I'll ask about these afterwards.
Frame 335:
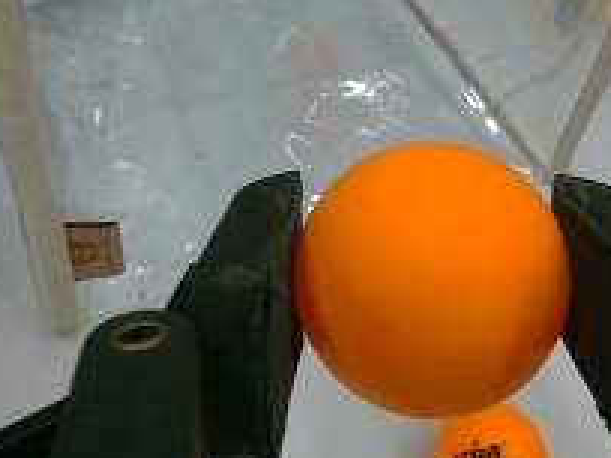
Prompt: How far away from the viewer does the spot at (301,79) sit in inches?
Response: 14

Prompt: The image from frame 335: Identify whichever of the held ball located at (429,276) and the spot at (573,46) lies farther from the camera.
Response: spot at (573,46)

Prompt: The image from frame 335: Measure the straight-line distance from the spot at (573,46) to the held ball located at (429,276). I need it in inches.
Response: 11

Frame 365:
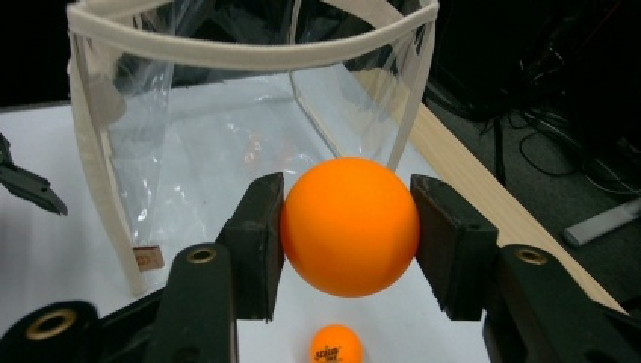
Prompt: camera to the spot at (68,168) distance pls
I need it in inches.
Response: 13

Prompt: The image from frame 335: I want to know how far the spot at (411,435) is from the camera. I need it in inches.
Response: 10

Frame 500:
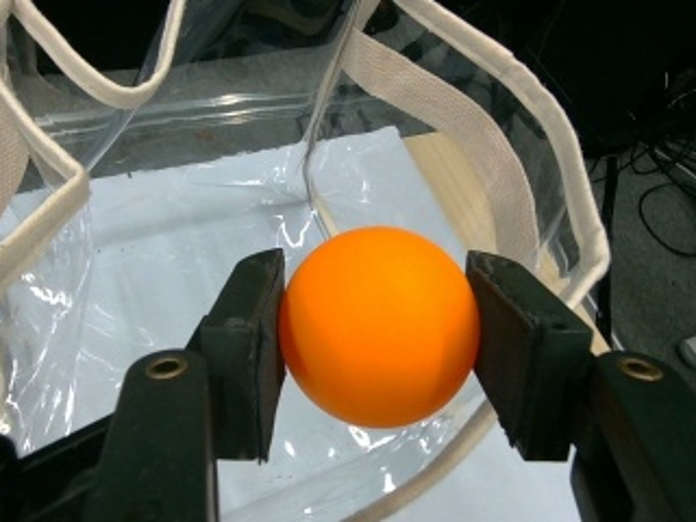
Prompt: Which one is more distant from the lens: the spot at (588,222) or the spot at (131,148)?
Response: spot at (131,148)

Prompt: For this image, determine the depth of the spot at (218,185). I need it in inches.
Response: 15

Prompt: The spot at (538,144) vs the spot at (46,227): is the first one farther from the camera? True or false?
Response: true

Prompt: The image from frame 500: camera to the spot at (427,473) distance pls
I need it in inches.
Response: 4

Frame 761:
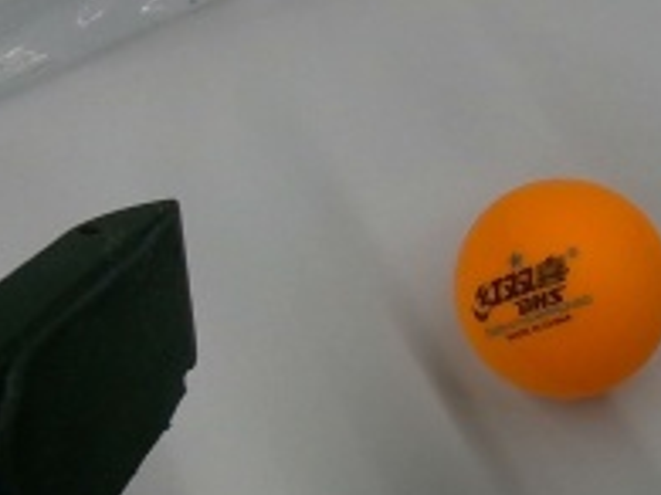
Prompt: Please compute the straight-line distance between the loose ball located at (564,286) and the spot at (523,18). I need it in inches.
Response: 4

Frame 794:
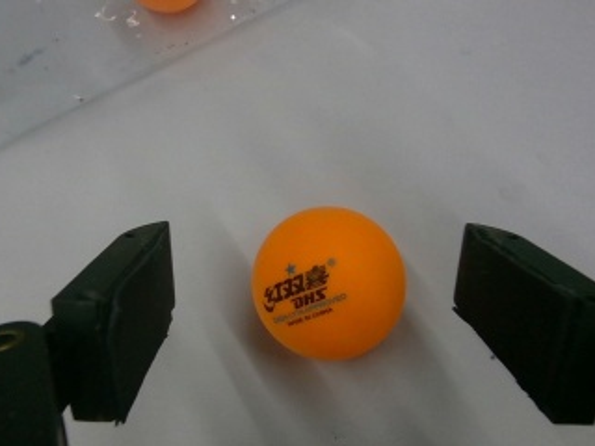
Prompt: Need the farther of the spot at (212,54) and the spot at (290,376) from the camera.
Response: spot at (212,54)

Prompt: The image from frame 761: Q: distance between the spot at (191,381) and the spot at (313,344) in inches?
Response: 1

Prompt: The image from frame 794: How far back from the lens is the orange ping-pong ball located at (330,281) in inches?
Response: 3

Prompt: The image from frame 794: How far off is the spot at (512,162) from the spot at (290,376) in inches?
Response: 4

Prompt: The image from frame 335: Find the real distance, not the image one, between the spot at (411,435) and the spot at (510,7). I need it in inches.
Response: 11

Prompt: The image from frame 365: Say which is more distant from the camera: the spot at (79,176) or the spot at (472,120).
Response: spot at (472,120)

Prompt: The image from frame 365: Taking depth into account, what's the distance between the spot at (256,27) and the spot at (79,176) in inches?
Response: 10

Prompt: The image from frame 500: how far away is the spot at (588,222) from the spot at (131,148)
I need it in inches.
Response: 13

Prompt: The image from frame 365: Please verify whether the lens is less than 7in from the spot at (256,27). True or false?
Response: false

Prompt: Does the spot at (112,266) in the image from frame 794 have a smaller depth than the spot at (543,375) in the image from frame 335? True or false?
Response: true

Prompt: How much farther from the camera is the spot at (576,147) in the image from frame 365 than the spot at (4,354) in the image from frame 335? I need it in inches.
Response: 50

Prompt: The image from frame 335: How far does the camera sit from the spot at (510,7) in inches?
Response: 16

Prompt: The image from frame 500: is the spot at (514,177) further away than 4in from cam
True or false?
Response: true

